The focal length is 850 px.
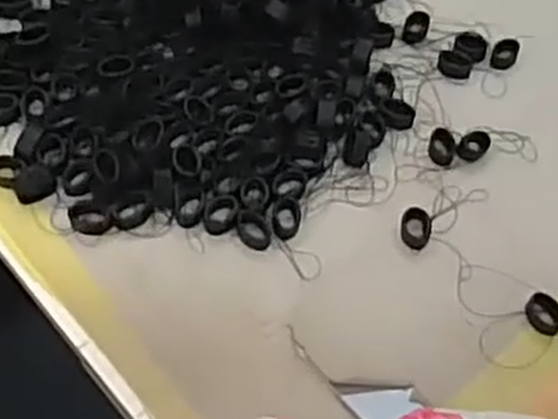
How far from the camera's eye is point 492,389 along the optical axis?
389 millimetres

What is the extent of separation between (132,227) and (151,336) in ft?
0.19

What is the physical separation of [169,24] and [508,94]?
7.96 inches

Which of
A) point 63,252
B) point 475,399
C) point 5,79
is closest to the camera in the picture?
point 475,399

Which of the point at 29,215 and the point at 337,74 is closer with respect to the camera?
the point at 29,215

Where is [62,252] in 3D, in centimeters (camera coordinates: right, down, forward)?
(-10.6, 2.1, 43.0)

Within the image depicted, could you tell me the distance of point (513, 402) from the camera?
385 mm

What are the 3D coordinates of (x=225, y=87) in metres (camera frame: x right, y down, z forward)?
(-0.029, -0.068, 0.481)

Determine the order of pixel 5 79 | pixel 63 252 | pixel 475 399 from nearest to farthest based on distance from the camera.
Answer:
1. pixel 475 399
2. pixel 63 252
3. pixel 5 79

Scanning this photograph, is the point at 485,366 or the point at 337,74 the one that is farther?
the point at 337,74

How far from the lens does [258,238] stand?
0.43 meters

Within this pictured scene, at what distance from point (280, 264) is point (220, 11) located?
0.15 metres

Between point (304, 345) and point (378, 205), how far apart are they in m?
0.09

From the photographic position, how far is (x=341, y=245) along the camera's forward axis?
43.1 centimetres

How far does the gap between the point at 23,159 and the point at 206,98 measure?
0.10 meters

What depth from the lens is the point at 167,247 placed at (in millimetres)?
434

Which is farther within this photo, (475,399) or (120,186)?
(120,186)

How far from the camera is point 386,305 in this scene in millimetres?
417

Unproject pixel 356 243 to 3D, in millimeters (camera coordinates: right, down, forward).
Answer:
(40, 17, 432)

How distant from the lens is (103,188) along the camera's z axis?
1.434 feet

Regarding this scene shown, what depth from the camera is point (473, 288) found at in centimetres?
42.0

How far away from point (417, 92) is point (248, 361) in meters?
0.19

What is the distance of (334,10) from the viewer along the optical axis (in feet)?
1.62
